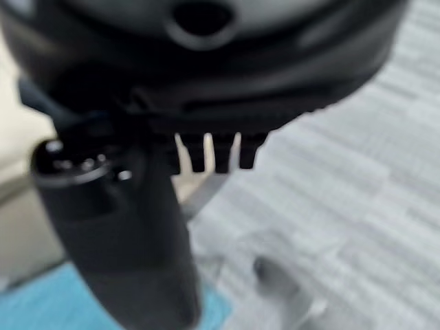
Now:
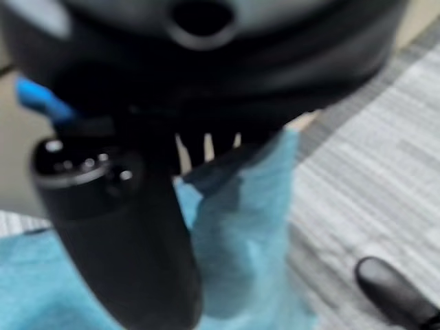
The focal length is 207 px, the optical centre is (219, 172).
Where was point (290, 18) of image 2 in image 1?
on the gripper
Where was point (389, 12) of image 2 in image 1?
on the gripper
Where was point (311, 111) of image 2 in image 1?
on the gripper
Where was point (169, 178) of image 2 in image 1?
on the gripper
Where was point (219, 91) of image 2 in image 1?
on the gripper
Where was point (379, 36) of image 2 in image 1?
on the gripper
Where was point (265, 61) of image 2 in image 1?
on the gripper
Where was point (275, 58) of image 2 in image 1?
on the gripper
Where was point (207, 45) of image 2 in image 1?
on the gripper
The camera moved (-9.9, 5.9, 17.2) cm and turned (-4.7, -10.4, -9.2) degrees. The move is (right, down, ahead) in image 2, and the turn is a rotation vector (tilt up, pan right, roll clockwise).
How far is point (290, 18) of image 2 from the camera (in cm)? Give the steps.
Match in image 1: it moves with the camera, so can't triangulate
Depth ≈ 4.4 cm
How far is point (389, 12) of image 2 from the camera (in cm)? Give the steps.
Match in image 1: it moves with the camera, so can't triangulate
Depth ≈ 4.5 cm
